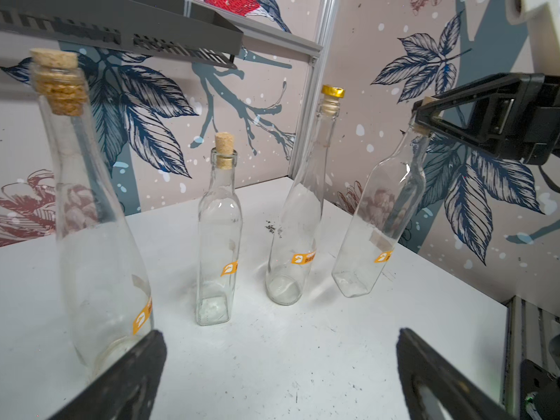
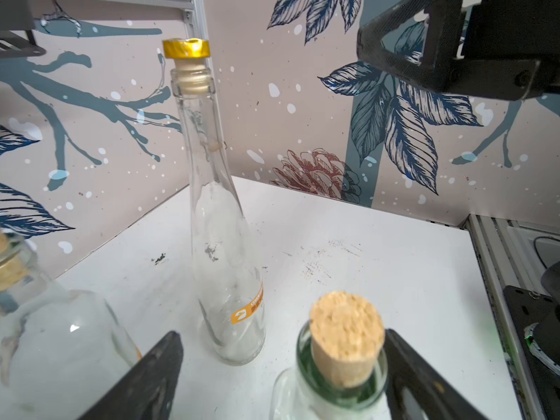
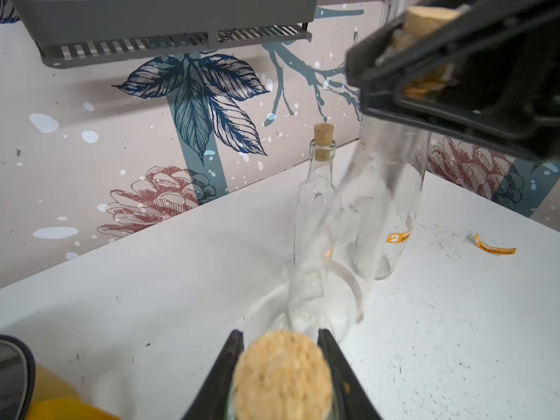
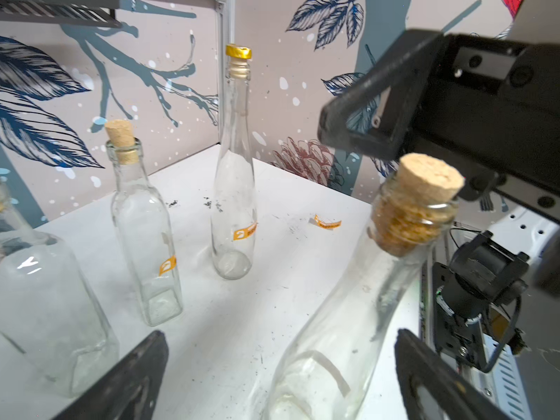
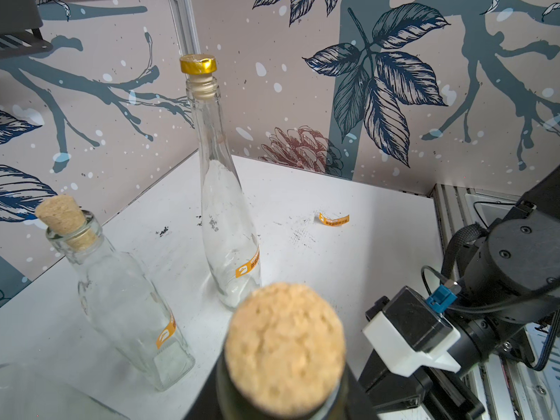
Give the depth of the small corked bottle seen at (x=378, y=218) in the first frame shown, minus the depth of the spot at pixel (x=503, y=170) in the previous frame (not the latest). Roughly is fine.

19 cm

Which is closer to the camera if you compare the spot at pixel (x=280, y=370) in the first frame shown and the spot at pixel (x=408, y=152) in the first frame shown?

The spot at pixel (x=408, y=152) in the first frame shown

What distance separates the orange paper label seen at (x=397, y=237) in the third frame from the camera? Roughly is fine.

36 cm

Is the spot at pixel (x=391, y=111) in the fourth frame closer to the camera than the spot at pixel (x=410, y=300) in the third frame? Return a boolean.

True

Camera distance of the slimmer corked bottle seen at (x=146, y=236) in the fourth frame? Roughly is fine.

26 cm

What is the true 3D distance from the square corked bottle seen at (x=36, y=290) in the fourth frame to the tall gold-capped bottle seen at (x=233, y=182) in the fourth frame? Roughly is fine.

22 cm

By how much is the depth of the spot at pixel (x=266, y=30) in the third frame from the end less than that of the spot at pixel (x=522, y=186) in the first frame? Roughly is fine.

13 cm

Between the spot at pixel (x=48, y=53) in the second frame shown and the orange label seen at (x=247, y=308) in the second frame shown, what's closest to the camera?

The orange label seen at (x=247, y=308) in the second frame shown

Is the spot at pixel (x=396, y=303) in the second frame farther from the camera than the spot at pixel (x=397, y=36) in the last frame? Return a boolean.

False

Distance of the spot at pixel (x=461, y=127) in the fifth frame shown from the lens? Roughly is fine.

54 cm

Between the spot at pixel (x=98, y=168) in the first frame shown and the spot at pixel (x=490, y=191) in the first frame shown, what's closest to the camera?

The spot at pixel (x=98, y=168) in the first frame shown

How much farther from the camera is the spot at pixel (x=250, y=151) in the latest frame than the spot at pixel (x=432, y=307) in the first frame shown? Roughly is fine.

32 cm

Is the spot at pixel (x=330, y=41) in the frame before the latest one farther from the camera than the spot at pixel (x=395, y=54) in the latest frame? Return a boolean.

True

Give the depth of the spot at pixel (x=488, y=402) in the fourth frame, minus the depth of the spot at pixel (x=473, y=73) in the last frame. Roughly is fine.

-41 cm

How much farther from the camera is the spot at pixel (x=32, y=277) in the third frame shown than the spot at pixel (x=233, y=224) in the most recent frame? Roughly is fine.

17 cm

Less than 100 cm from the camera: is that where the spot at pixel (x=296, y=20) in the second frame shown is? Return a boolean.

True

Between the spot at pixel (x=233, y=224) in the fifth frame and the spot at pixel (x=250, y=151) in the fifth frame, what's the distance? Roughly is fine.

57 cm

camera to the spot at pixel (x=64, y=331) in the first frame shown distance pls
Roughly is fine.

33 cm

